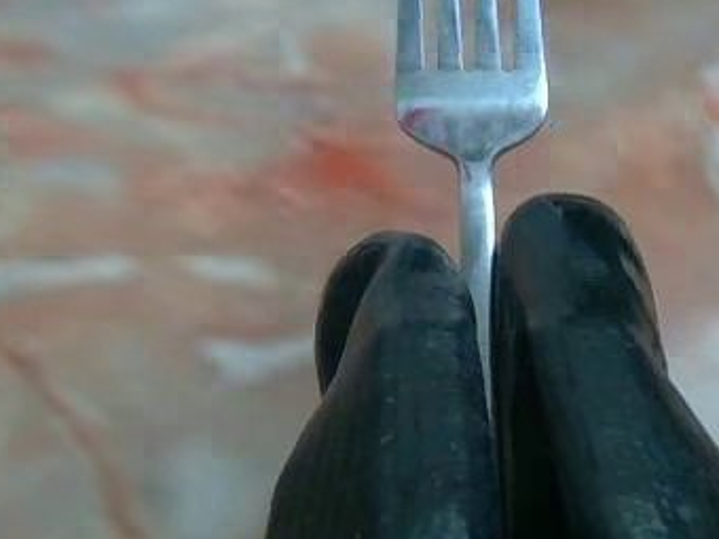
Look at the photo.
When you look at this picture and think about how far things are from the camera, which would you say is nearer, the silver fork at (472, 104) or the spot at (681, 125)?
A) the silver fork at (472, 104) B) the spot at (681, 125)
A
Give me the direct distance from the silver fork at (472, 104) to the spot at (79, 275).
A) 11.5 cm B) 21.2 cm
A
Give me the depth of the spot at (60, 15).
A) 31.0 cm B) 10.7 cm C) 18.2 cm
A
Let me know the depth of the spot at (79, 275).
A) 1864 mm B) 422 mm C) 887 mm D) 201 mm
D
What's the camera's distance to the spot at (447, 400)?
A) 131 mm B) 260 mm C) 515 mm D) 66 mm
D
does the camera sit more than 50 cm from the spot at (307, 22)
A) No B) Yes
A
